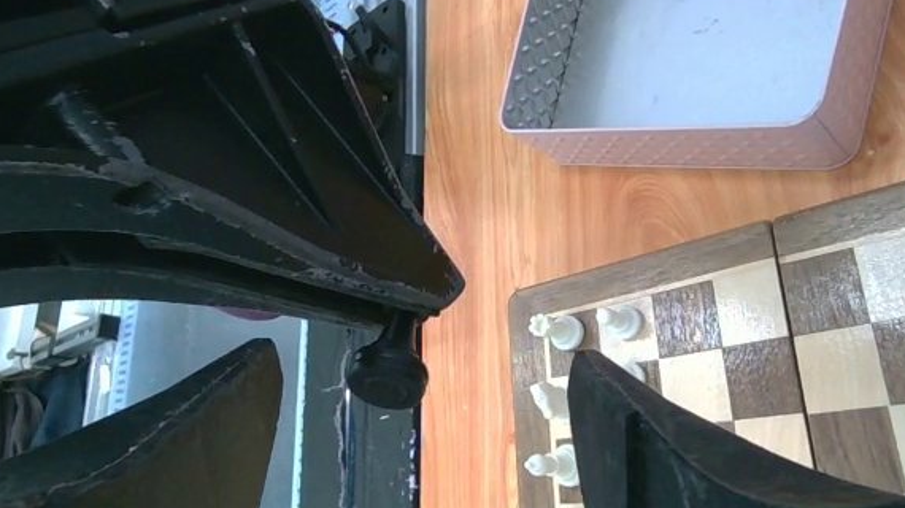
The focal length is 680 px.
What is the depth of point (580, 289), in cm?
34.7
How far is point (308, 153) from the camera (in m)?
0.155
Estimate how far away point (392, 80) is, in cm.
52.5
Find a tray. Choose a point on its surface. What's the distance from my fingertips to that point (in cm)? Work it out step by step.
Where the fingertips would meet: at (421, 358), depth ~ 14.9 cm
Tray: at (696, 61), depth ~ 35.6 cm
Ahead = object depth - fingertip depth = 35.6 - 14.9 = 20.7 cm
Right of the fingertips ~ 13.6 cm
Down from the fingertips ~ -13.1 cm
Distance = sqrt(ahead**2 + right**2 + down**2) = sqrt(20.7**2 + 13.6**2 + (-13.1)**2) = 28.0 cm
